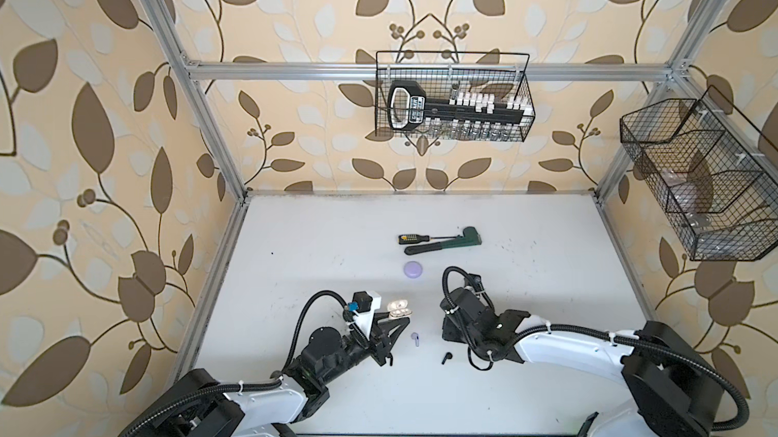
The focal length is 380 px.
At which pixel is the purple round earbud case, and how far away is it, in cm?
(413, 269), 104.0 cm
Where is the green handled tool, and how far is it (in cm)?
(419, 244), 109.1 cm
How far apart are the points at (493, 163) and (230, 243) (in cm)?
83.9
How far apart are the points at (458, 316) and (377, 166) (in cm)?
63.8
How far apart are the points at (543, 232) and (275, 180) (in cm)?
85.3
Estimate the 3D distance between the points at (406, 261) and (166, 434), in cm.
69.8
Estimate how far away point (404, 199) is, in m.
1.229
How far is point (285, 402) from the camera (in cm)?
58.0
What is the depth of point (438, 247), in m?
1.084
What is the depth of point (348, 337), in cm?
72.1
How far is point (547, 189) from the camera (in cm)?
125.0
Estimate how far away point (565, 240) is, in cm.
110.8
